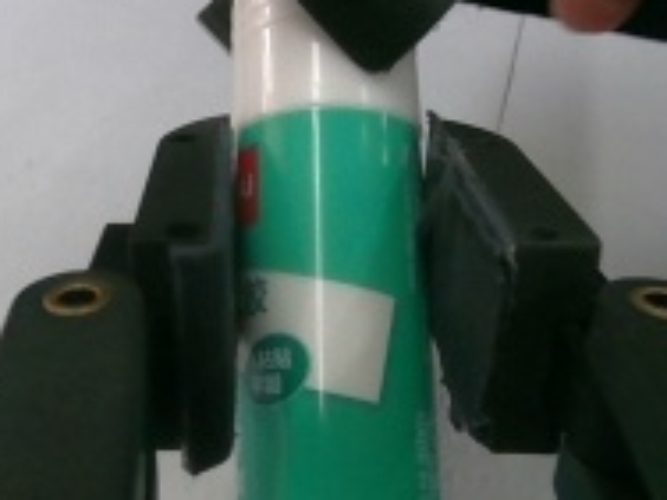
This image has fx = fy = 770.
**Estimate, in the real 3D scene, the distance from point (434, 161) to point (23, 413). Answer in millimeters.**
Roughly 67 millimetres in a straight line.

**Estimate how far from the lens point (502, 352) is. Answer in millimeters.**
It's roughly 85 millimetres from the lens.

**Distance, point (182, 253) to point (54, 494) in millimeters?**
The distance is about 32 millimetres.

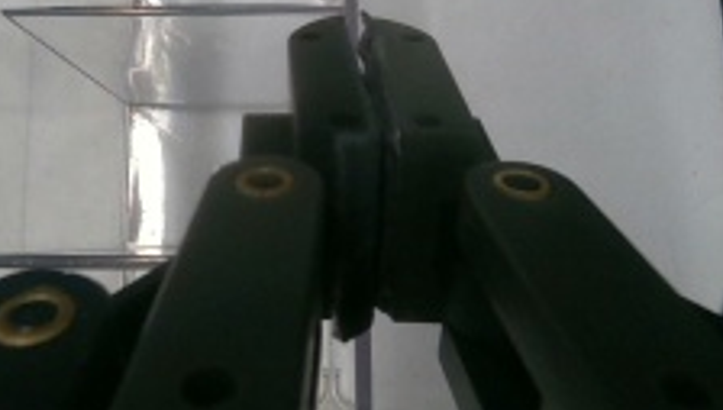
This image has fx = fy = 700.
**Estimate, in the real 3D scene, the distance from point (356, 269) to point (569, 276). Answer in millimeters.**
Roughly 30 millimetres in a straight line.

**Estimate how far from the lens point (272, 398) is. Answer in millimeters.**
It's roughly 55 millimetres from the lens.

**Distance, point (511, 88) to point (46, 188) in millimeters?**
The distance is about 132 millimetres.

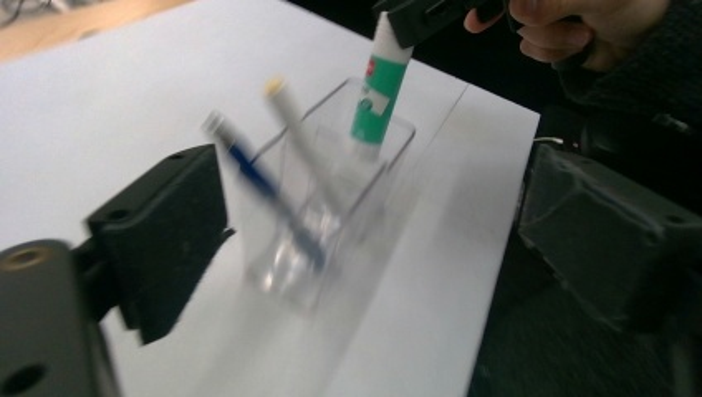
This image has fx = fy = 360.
**Estimate, in the real 3D scene, the distance from point (464, 128) to point (254, 80). Answer in millimeters.**
Roughly 259 millimetres in a straight line.

**Estimate how far from the lens point (186, 282) is. Answer in millimeters.**
It's roughly 78 millimetres from the lens.

**Distance, point (389, 131) to point (244, 141) in millimeters?**
The distance is about 154 millimetres.

